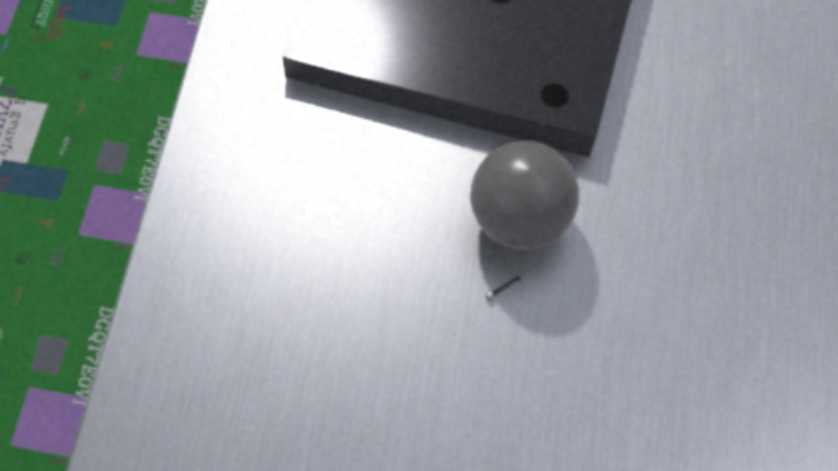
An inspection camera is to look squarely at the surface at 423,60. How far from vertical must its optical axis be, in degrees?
0 deg.
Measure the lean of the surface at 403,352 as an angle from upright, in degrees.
90 deg.
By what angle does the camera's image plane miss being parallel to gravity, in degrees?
66 deg.
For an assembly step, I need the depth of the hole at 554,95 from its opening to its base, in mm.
12 mm.
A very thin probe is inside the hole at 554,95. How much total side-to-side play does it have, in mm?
16 mm.
